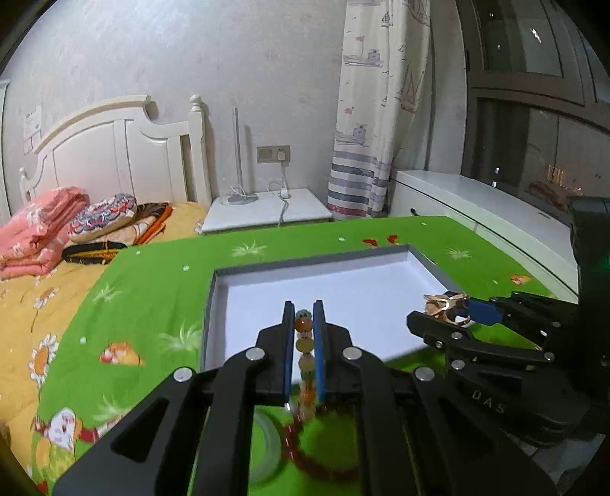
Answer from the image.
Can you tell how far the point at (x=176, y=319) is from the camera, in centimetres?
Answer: 24.7
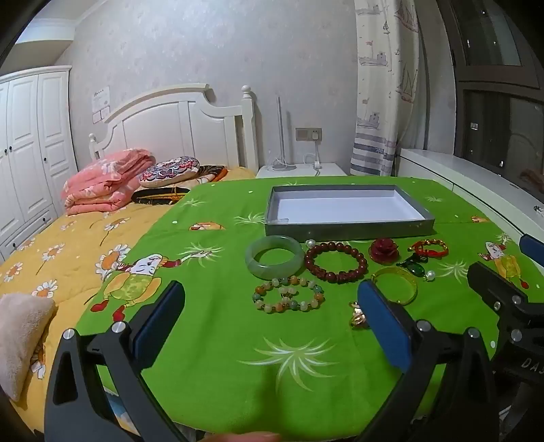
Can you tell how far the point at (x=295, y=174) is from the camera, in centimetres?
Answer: 115.2
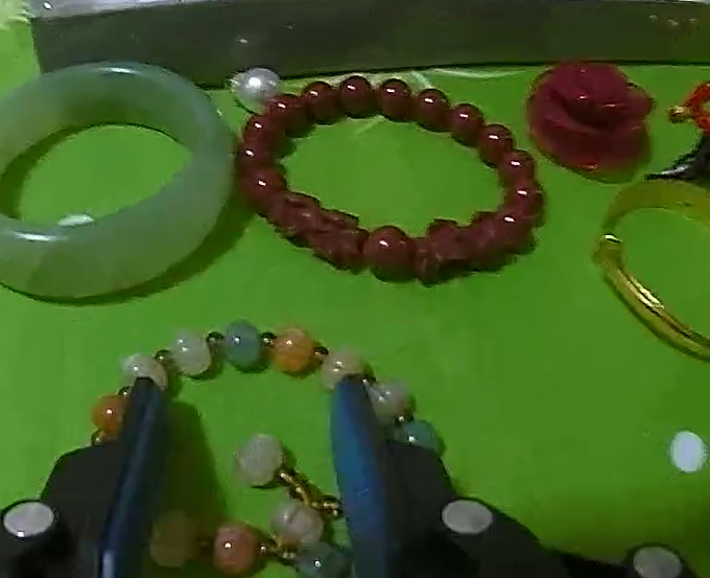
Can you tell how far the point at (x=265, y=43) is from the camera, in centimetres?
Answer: 18.8
